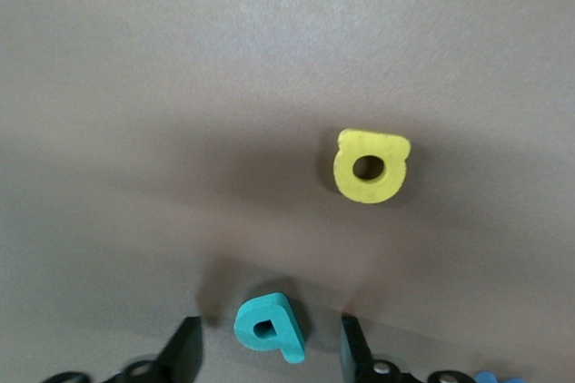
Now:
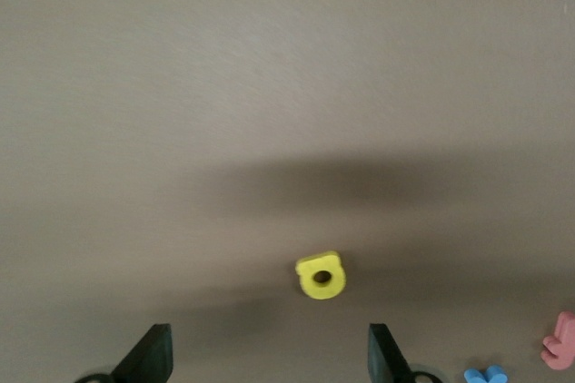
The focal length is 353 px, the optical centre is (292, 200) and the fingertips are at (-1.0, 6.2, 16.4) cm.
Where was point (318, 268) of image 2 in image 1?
[371, 151]
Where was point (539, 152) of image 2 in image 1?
out of view
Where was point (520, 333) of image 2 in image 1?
[574, 353]
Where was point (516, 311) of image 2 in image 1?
out of view
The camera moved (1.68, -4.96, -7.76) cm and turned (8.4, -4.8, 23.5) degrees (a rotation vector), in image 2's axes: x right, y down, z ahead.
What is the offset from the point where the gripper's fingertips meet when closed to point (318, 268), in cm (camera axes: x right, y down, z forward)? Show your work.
In image 1: (371, 151)
Lens distortion: small
Without the rotation = (371, 151) rotated by (-8.4, 4.8, -23.5) degrees = (384, 168)
Parallax in y = 168 - 268 = -100 px
Pixels from centre = 168 - 200 = -32 px
Depth = (focal length * move down - pixels from centre * move ahead) / parallax = (353 * (-4.96) - (-32) * (-7.76)) / (-100) = (-1750.88 - 248.32) / (-100) = -1999.2 / (-100) = 20.0 cm
Right of the camera = (x - centre x) * depth / focal length = (318 - 292) * 20.0 / 353 = 1.5 cm
Down from the camera = (y - centre y) * depth / focal length = (268 - 200) * 20.0 / 353 = 3.9 cm
From the fingertips = (right, down, depth) - fingertips = (1.5, 3.9, 20.0) - (-1.0, 6.2, 16.4) = (2.5, -2.3, 3.6) cm
Between the fingers? no
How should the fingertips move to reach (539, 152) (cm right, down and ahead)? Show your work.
In image 1: out of view, so can't triangulate
Depth by eye: about 18.4 cm
Right of the camera = (x - centre x) * depth / focal length = (539 - 292) * 18.4 / 353 = 12.9 cm
Down from the camera = (y - centre y) * depth / focal length = (152 - 200) * 18.4 / 353 = -2.5 cm
From the fingertips = (right, down, depth) - fingertips = (12.9, -2.5, 18.4) - (-1.0, 6.2, 16.4) = (13.9, -8.7, 2.0) cm
Between the fingers? no
